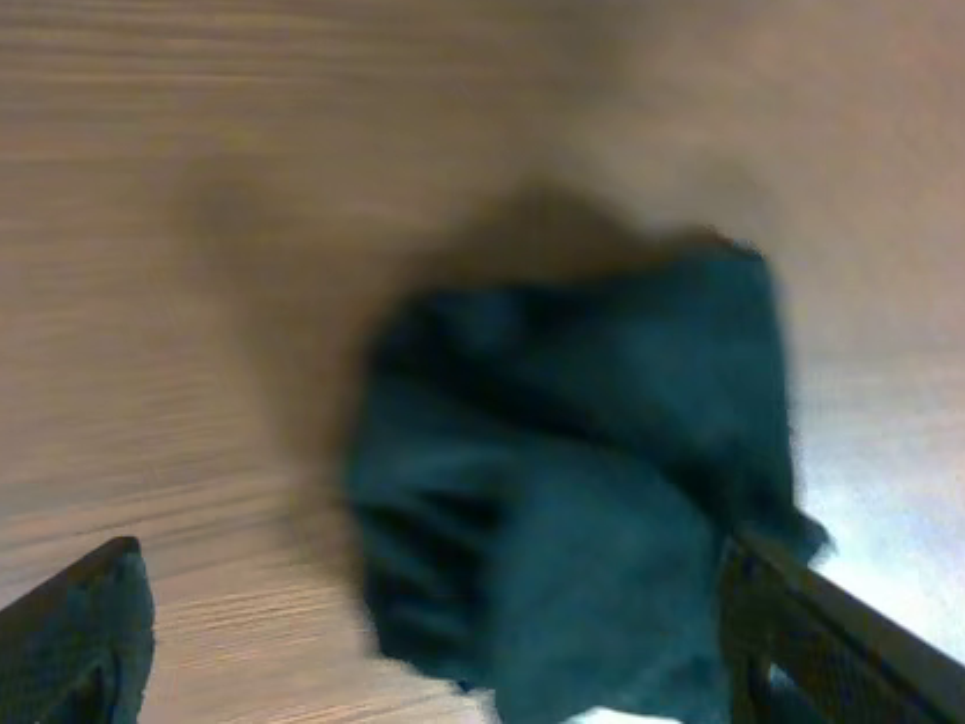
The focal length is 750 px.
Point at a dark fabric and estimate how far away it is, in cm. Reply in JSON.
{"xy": [568, 454], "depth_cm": 24.5}
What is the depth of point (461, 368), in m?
0.261
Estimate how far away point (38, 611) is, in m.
0.073
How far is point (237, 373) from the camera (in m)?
0.259
